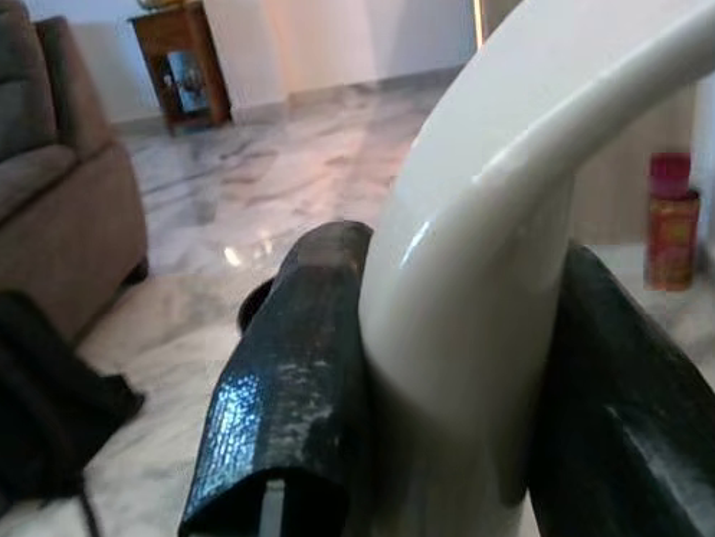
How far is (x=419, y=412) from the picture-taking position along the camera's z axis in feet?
0.201

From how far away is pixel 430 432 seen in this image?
0.063 m

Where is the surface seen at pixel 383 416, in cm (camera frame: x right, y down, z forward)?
(0.3, 1.6, 6.4)

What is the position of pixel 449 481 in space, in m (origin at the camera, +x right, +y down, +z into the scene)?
(0.010, 0.024, 0.067)

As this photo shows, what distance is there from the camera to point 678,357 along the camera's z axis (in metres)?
0.062

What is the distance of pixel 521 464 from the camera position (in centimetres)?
7.0

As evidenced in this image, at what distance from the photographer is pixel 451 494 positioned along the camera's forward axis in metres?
0.068

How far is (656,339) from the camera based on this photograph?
0.063m

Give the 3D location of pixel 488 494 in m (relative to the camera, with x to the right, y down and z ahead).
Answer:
(0.015, 0.026, 0.070)

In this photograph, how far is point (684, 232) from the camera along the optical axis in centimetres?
122.6

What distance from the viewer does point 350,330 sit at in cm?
6.2

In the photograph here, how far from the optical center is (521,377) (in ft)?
0.201
